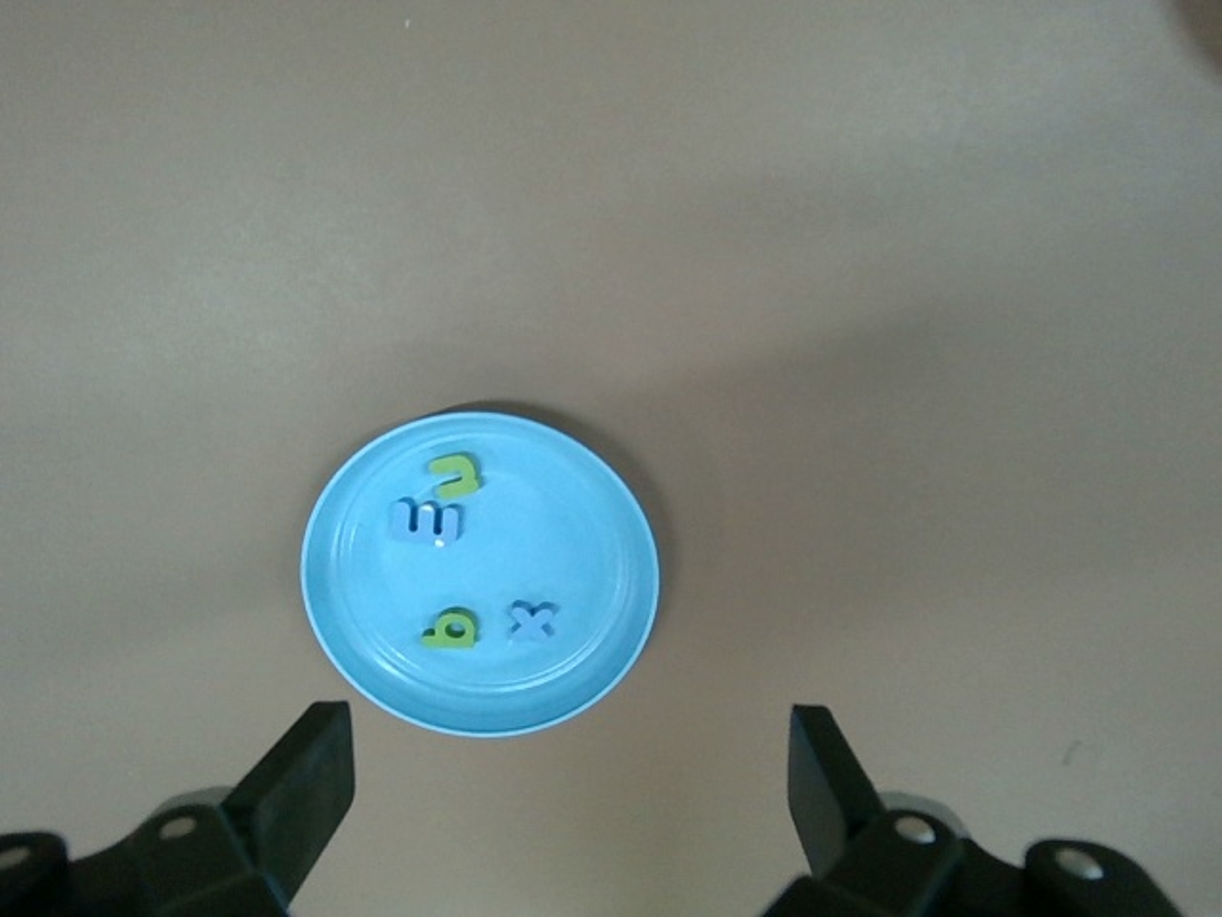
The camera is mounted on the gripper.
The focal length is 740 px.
width of the blue plate in scene - 0.199 meters
